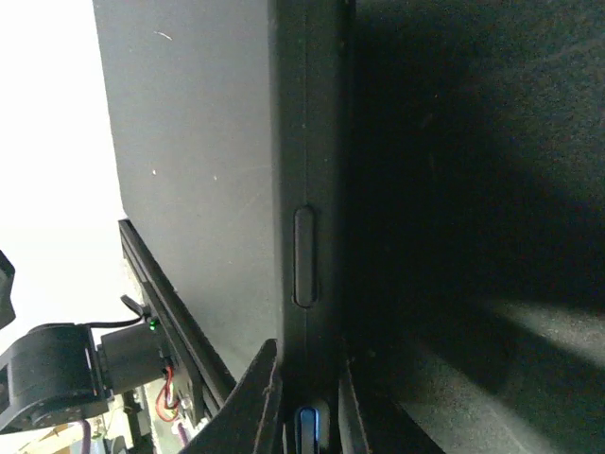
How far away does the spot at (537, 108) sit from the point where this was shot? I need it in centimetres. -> 7 centimetres
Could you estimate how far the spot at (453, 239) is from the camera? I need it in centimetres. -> 9 centimetres
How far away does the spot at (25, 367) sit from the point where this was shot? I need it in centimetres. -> 32 centimetres
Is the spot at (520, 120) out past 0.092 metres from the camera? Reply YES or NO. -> NO
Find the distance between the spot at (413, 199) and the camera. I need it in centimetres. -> 10 centimetres
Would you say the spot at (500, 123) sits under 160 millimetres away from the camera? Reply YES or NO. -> YES
